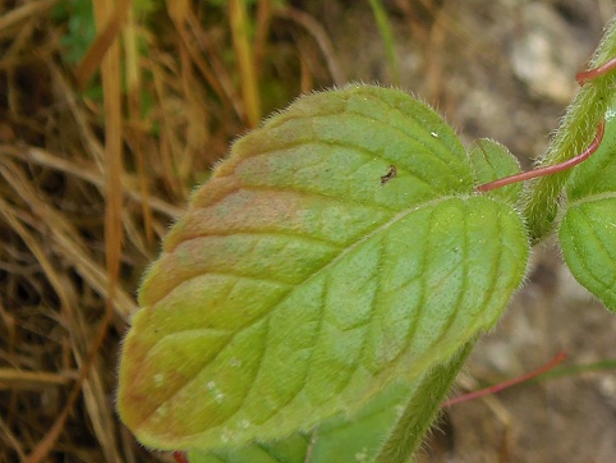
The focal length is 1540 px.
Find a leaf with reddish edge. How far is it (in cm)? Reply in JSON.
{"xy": [317, 274], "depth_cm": 14.2}
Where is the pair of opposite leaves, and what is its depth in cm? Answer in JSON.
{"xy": [445, 260], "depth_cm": 14.3}
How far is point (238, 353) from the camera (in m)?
0.14
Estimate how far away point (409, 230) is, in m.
0.14
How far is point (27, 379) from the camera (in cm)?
21.5
